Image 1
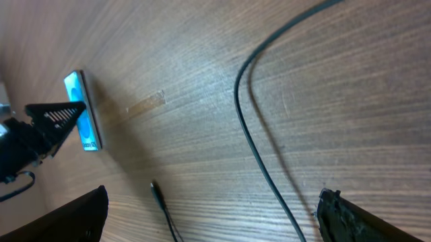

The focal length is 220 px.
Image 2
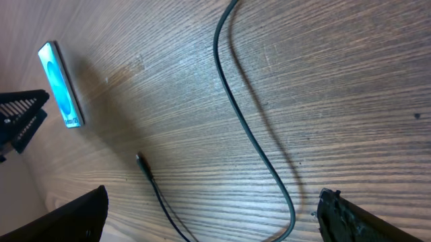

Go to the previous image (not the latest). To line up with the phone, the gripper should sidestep left.
